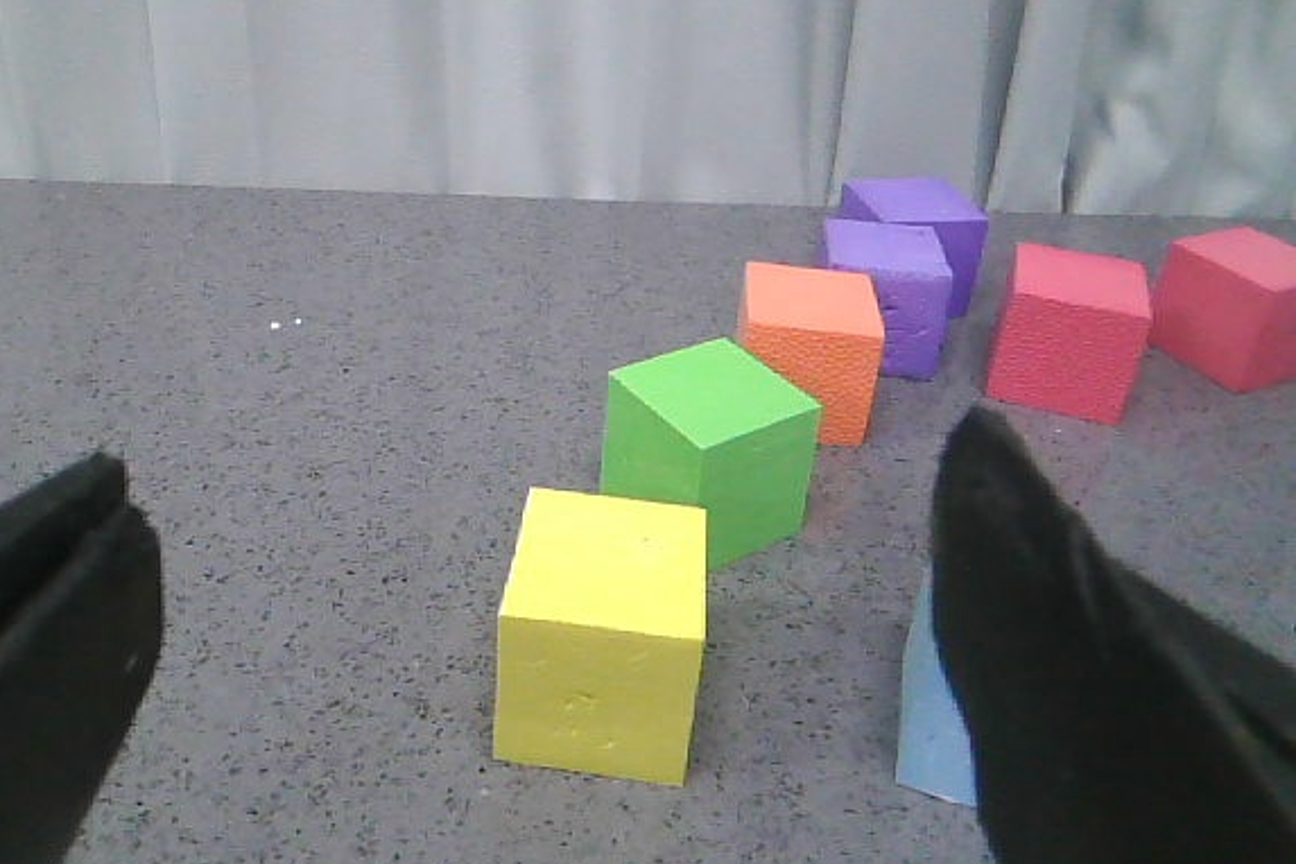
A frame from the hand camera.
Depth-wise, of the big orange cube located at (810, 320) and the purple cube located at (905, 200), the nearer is the big orange cube.
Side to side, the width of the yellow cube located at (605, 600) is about 6 centimetres.
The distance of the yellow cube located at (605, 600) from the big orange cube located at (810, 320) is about 20 centimetres.
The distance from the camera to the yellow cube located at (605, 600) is 33 centimetres.
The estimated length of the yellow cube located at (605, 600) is 8 centimetres.
